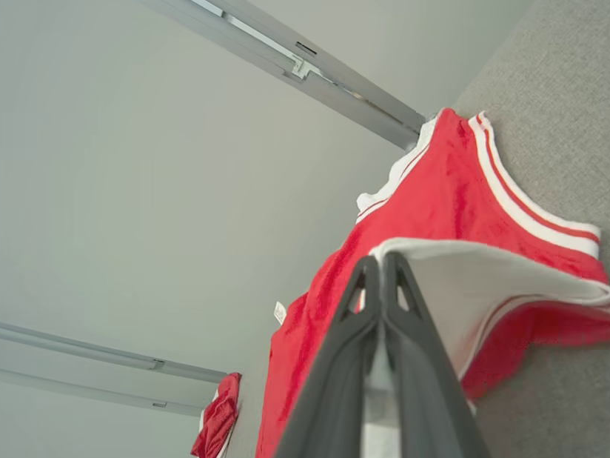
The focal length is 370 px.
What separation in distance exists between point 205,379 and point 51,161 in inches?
30.60

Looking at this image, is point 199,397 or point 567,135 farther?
point 199,397

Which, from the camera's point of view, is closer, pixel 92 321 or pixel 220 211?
pixel 220 211

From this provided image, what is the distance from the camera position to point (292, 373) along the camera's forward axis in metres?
0.42

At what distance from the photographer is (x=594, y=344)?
134 millimetres

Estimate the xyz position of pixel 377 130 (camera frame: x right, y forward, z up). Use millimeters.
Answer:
(136, 680, 187)

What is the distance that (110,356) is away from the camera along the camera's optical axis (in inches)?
45.93

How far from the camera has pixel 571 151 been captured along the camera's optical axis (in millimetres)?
181

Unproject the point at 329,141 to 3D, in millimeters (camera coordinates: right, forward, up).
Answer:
(47, 700, 166)

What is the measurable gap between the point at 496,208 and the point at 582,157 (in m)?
0.06

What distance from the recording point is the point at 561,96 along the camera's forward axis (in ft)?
0.67

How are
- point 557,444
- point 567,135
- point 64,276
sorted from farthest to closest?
point 64,276 > point 567,135 > point 557,444

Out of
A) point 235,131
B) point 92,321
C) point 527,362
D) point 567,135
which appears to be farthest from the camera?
point 92,321

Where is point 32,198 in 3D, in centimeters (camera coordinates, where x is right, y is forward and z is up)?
(-54.9, 82.5, 6.0)

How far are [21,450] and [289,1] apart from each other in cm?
116.2

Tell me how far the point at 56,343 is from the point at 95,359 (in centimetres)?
11.3

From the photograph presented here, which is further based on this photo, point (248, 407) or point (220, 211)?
point (220, 211)

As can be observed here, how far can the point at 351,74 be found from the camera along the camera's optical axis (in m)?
0.62

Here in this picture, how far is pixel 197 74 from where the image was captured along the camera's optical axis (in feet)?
2.12

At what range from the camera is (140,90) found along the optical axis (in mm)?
669

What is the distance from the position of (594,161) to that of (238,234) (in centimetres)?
75.9

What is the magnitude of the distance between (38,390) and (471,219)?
123.0 cm

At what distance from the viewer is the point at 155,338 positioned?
113.4 centimetres
